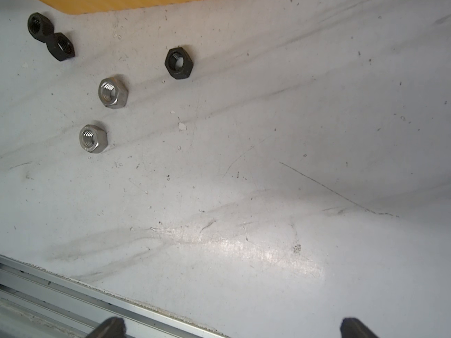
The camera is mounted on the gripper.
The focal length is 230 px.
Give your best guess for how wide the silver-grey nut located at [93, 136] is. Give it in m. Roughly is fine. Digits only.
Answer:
0.03
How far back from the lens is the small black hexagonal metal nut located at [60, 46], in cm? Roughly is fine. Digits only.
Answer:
23
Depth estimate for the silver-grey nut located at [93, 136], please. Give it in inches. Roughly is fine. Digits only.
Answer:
10
